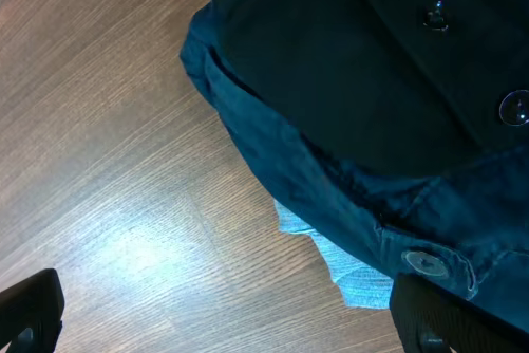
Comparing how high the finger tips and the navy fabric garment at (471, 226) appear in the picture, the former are lower.
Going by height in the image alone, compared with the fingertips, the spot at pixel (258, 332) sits lower.
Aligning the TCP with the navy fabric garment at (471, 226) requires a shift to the right.
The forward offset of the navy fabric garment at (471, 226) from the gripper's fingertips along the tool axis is 0.035 meters.
